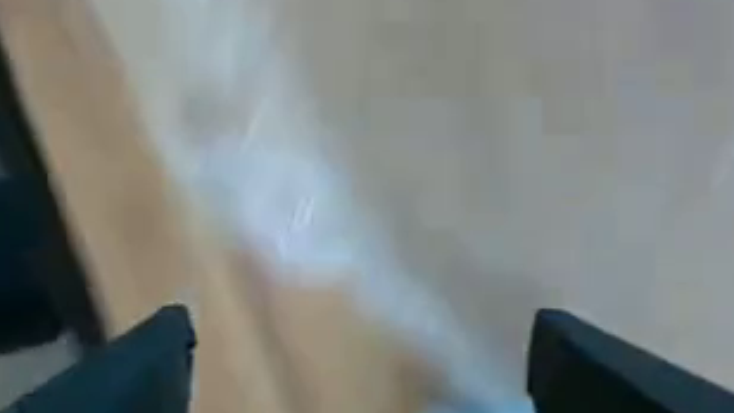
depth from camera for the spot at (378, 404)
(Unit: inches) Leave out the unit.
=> 11.1
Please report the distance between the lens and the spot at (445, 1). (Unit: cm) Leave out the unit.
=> 24.1
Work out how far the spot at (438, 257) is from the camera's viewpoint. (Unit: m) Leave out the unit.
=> 0.263
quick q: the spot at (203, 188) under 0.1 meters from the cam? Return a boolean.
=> false
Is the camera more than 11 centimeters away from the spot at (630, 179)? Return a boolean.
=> true
